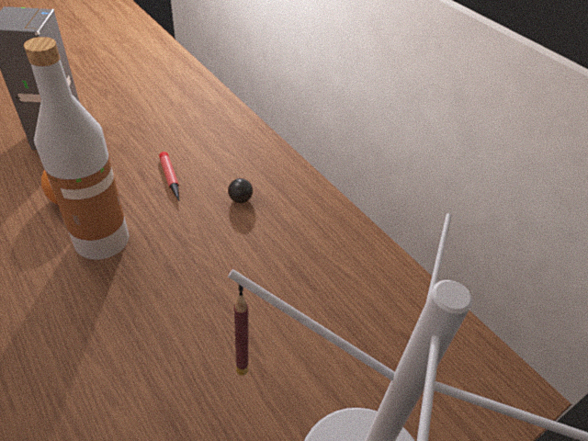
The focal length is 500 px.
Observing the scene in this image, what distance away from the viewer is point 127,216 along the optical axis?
766mm

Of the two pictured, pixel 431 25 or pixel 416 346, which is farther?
pixel 431 25

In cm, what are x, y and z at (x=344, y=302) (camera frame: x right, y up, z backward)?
(7.0, -11.2, -68.3)

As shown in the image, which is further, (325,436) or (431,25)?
(431,25)

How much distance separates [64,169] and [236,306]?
33.0 cm

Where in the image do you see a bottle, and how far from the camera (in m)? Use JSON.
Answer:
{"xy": [75, 159], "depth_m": 0.581}

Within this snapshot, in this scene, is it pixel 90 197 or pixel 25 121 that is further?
pixel 25 121

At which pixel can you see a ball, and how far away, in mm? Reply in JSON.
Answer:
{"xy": [240, 190], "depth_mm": 773}

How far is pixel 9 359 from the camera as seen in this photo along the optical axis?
595 millimetres

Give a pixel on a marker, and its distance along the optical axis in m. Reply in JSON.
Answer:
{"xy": [241, 334], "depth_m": 0.403}

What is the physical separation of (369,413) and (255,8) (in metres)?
1.14

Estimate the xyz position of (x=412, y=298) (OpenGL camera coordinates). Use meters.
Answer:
(0.165, -0.108, -0.695)

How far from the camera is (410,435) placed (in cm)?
55.3

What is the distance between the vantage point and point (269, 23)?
1.33m

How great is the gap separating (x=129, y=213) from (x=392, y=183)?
63.2 centimetres

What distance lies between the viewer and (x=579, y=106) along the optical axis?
74.4 cm

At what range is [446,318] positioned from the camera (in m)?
0.29

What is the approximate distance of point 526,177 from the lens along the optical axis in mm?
866

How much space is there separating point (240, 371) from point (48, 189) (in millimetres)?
454

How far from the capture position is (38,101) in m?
0.79
